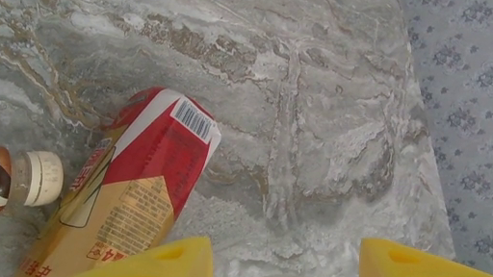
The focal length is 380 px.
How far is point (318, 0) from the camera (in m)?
0.487
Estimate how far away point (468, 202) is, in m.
0.680
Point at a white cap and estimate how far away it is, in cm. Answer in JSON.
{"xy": [46, 176], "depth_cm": 21.7}
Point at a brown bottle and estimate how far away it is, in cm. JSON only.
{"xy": [1, 179], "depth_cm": 19.9}
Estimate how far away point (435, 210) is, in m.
0.611
